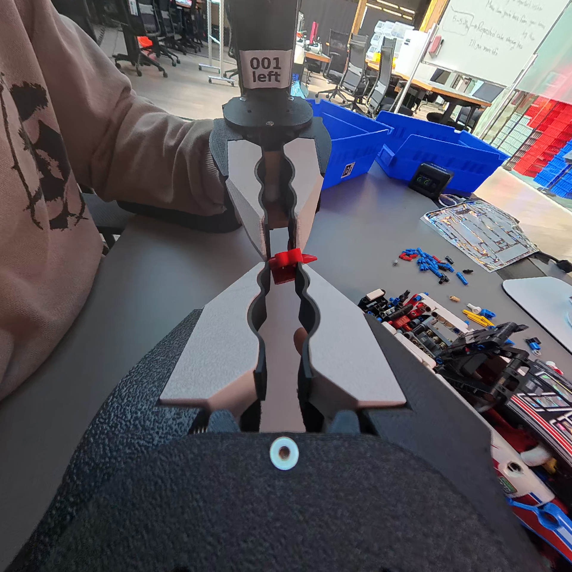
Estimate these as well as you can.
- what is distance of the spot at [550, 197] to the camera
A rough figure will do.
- roughly 3.38 m
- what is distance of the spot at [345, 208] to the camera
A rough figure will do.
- roughly 0.46 m
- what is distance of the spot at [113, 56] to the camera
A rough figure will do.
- roughly 3.41 m
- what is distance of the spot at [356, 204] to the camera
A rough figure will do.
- roughly 0.48 m
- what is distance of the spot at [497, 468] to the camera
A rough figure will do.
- roughly 0.16 m
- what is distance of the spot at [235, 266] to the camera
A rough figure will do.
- roughly 0.30 m
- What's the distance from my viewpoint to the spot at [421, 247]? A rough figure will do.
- roughly 0.42 m
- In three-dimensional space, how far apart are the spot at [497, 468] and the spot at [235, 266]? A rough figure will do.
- roughly 0.29 m
